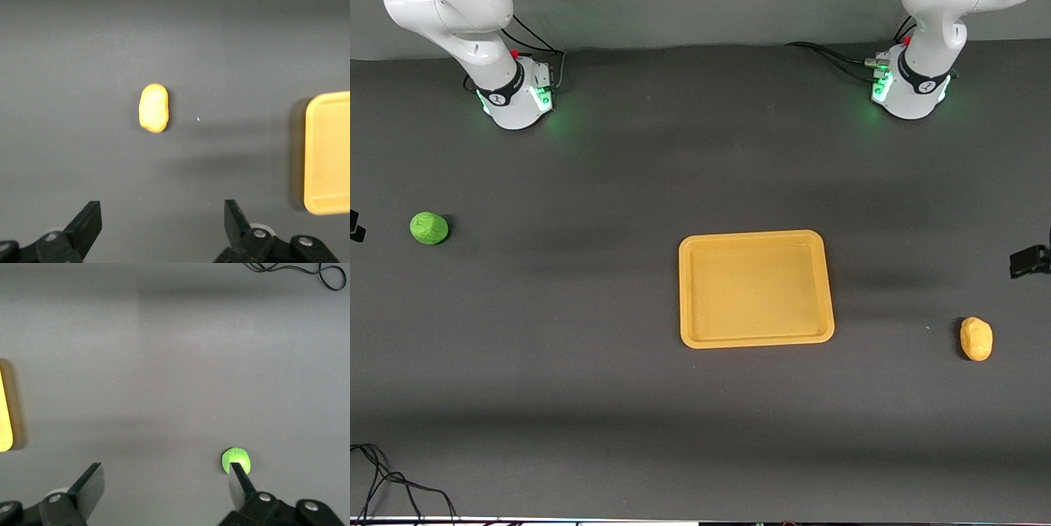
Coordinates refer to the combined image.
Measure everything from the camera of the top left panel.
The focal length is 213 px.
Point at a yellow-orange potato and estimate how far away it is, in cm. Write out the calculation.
Position in the image: (154, 107)
Edges: (152, 83), (155, 132)
Apparent size = √((155 − 152)² + (132 − 83)²) = 49 px
Actual size ≈ 9.5 cm
Distance from the camera = focal length × actual size / apparent size = 213 × 9.5 / 49 = 41.3 cm
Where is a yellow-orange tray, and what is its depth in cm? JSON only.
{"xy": [328, 154], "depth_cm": 45.6}
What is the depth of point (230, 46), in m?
0.416
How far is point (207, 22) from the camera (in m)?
0.407
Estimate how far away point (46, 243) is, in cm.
10.0
